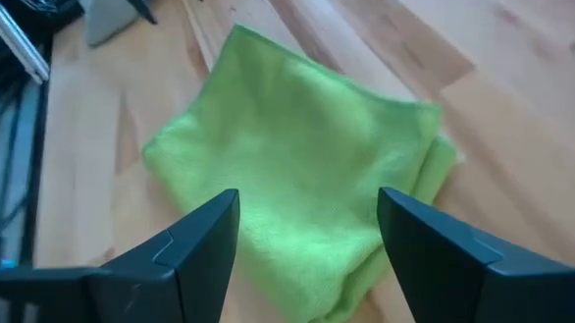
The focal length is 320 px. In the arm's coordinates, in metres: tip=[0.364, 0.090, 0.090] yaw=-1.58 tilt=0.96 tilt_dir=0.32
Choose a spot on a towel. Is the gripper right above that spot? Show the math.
Towel: pixel (295, 175)
Going straight down, the gripper lands at: (363, 251)
Offset right in the picture ≈ -0.042 m
Offset up in the picture ≈ 0.057 m
Picture right, in the arm's axes = (cos(yaw), sin(yaw)) = (cos(-1.58), sin(-1.58)) = (-0.009, -1.000)
Picture up, in the arm's axes = (-sin(yaw), cos(yaw)) = (1.000, -0.009)
Move = offset right × picture right + offset up × picture up = -0.042 × (-0.009, -1.000) + 0.057 × (1.000, -0.009) = (0.057, 0.041) m
Goal = tip + move = (0.364, 0.090) + (0.057, 0.041) = (0.421, 0.131) m
Length of the move = √(0.057² + 0.041²) = 0.070 m
Lined up (within 0.02 m)? 0.070 ≥ 0.02, so no
